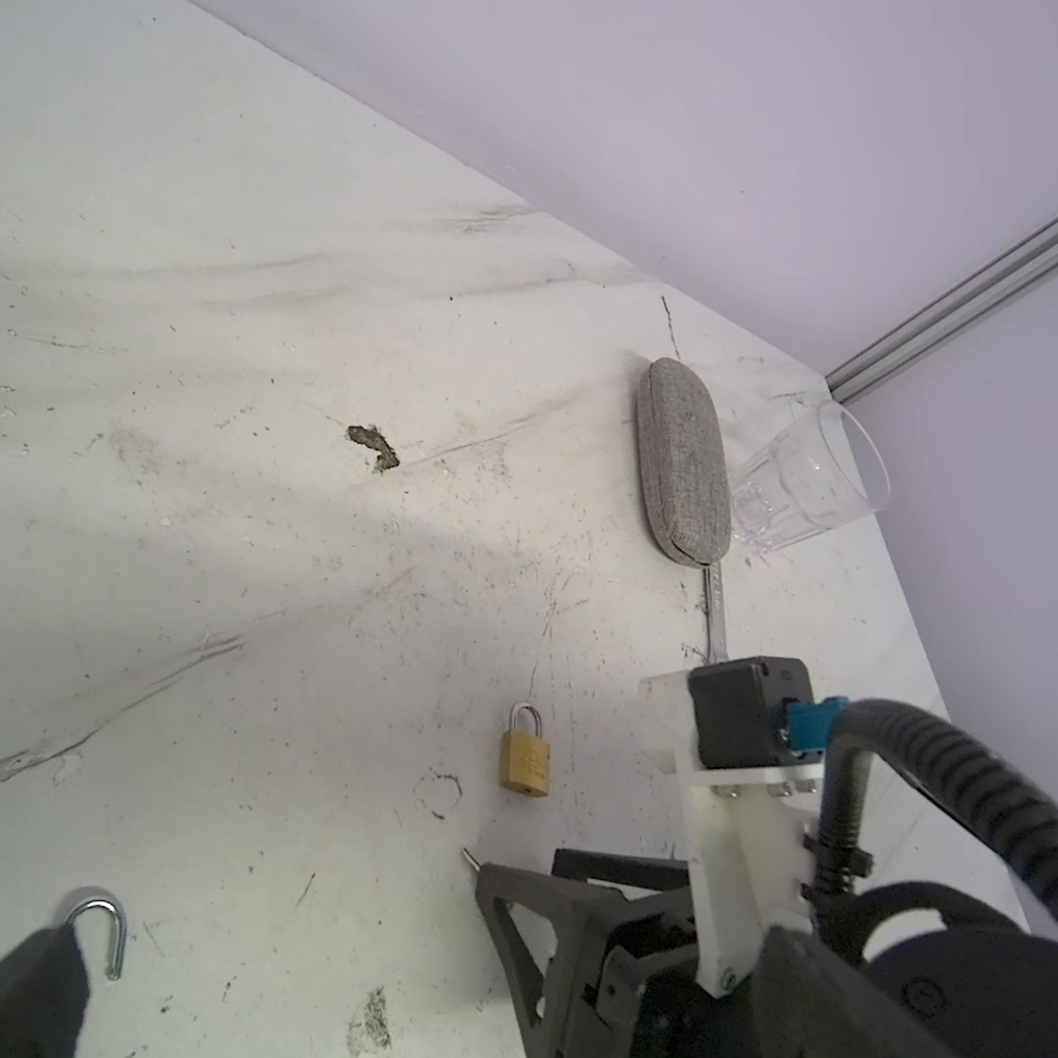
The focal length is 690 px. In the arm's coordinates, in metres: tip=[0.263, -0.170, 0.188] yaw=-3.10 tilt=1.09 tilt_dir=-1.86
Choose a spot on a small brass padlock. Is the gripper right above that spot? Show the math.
Small brass padlock: at (522, 747)
Spot straight below the gripper: (136, 1001)
Error right in the image ≈ 0.154 m
Error up in the image ≈ 0.098 m
Image right, in the arm's axes = (cos(yaw), sin(yaw)) = (cos(-3.10), sin(-3.10)) = (-0.999, -0.042)
Image up, in the arm's axes = (-sin(yaw), cos(yaw)) = (0.042, -0.999)
Move = error right × image right + error up × image up = 0.154 × (-0.999, -0.042) + 0.098 × (0.042, -0.999) = (-0.150, -0.104) m
New position = tip + move = (0.263, -0.170) + (-0.150, -0.104) = (0.113, -0.274) m
Length of the move = √((-0.150)² + (-0.104)²) = 0.183 m
Lined up (within 0.02 m)? 0.183 ≥ 0.02, so no
